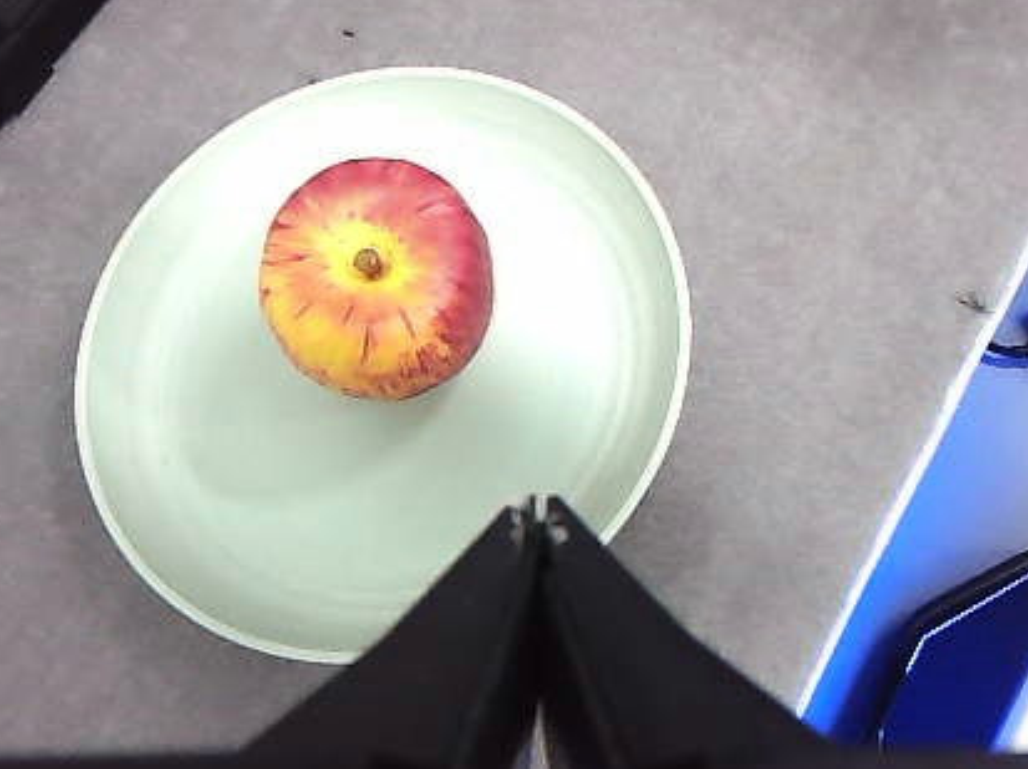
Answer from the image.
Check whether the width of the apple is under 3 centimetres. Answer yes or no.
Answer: no
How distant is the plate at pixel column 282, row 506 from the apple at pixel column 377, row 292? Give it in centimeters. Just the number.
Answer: 8.3
